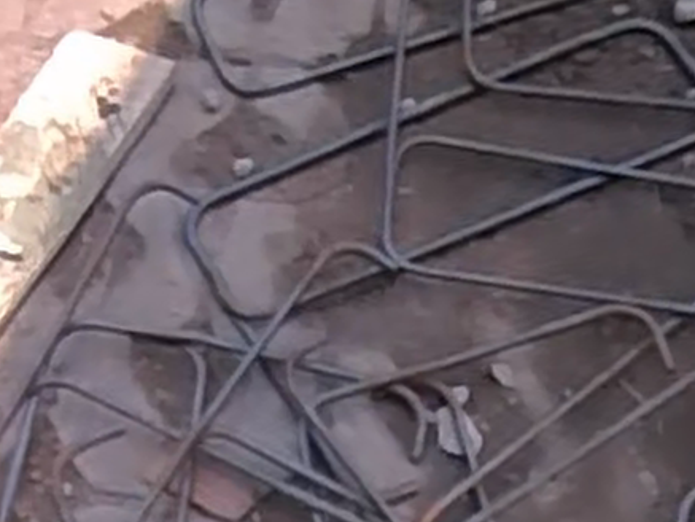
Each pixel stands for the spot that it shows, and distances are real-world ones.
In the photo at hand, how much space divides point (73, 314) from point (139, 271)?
0.046 meters

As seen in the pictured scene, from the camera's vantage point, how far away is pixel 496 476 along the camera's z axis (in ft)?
2.178

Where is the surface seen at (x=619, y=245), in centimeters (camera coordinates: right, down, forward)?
(16.1, -0.9, 75.2)

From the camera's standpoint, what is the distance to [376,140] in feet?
2.547

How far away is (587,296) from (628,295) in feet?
0.085

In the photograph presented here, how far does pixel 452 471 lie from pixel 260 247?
0.172 meters

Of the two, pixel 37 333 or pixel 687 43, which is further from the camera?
pixel 687 43

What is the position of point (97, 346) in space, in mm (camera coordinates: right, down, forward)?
(-136, 46, 692)

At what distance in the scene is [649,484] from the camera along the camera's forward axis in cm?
68.0

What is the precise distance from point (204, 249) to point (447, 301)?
5.67 inches

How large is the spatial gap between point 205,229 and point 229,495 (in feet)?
0.546

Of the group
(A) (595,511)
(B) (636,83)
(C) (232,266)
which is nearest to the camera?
(A) (595,511)

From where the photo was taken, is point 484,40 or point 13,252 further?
point 484,40

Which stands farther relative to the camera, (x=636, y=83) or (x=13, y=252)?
(x=636, y=83)

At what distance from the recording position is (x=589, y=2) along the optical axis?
32.83 inches

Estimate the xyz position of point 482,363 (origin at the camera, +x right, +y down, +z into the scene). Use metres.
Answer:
(0.074, 0.056, 0.696)

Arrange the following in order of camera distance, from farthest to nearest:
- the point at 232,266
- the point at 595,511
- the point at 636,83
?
the point at 636,83 → the point at 232,266 → the point at 595,511

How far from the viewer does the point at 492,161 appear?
0.776 metres

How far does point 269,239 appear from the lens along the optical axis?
2.446 feet

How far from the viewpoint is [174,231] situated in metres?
0.744

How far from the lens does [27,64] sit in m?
0.802

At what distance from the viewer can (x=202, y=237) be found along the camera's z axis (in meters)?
0.738

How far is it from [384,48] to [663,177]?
0.195 metres
